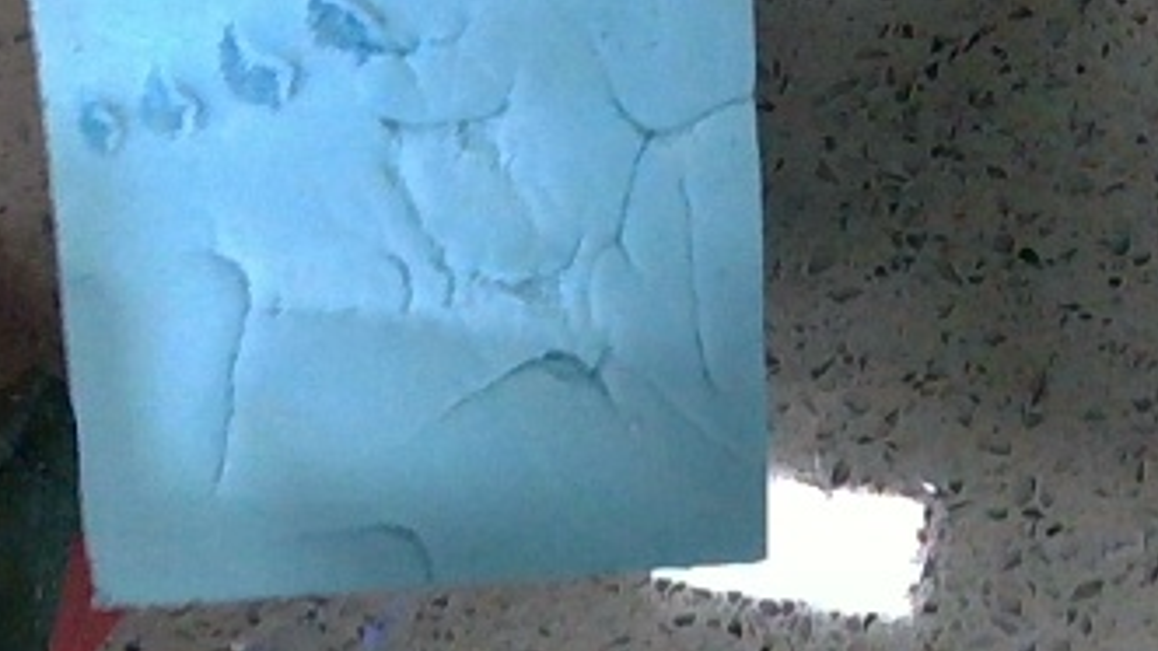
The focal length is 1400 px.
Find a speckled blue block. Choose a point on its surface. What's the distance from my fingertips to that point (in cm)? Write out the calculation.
Where the fingertips would meet: pixel (657, 424), depth ≈ 10.2 cm
Speckled blue block: pixel (397, 113), depth ≈ 10.8 cm
Forward = object depth - fingertip depth = 10.8 - 10.2 = 0.6 cm
Right of the fingertips ≈ -2.0 cm
Down from the fingertips ≈ -2.3 cm
Total distance = √(forward² + right² + down²) = √(0.6² + (-2.0)² + (-2.3)²) = 3.1 cm
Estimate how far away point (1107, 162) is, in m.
0.170
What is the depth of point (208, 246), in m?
0.108
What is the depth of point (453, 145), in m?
0.108
